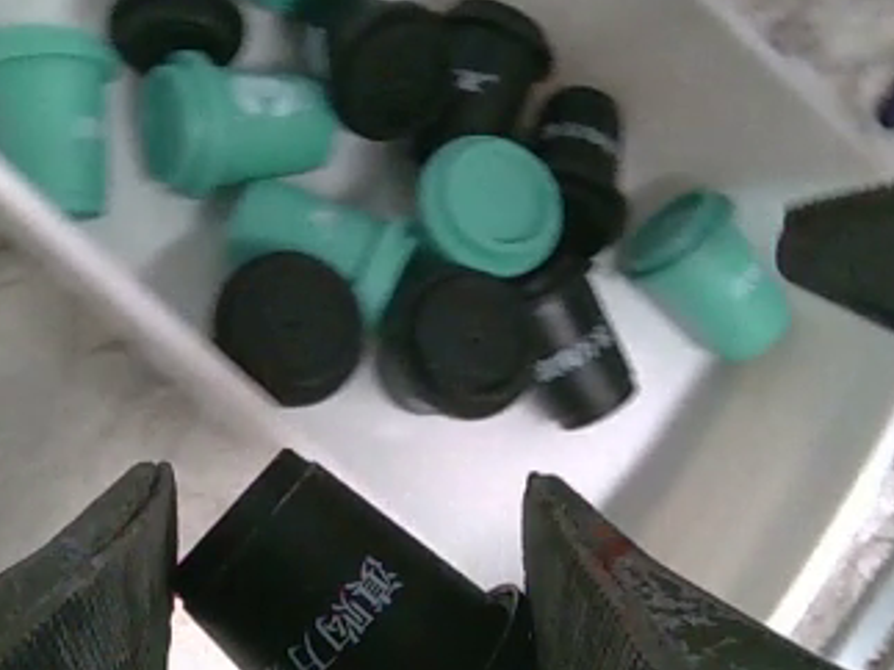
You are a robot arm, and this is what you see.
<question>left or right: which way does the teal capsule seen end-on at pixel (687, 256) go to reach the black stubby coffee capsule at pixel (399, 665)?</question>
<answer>Left.</answer>
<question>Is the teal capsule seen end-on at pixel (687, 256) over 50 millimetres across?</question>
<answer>No.</answer>
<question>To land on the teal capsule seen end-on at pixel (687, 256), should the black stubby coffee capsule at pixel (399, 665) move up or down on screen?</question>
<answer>Up.</answer>
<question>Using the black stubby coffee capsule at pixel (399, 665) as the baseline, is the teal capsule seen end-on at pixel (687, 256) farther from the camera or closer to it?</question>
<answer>Farther.</answer>
